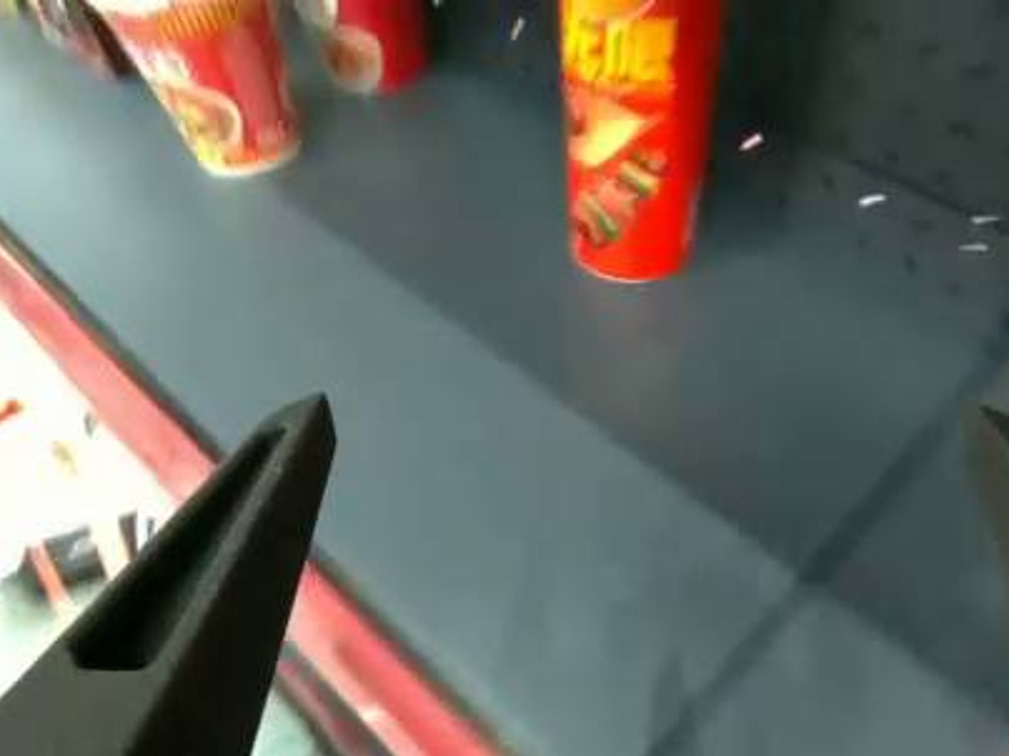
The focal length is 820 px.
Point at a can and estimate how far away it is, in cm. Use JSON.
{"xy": [374, 58], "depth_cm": 49.1}
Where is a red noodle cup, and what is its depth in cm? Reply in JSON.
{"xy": [201, 41], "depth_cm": 39.6}
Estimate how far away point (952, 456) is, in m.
0.33
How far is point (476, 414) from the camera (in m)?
0.36
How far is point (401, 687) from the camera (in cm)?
29.5
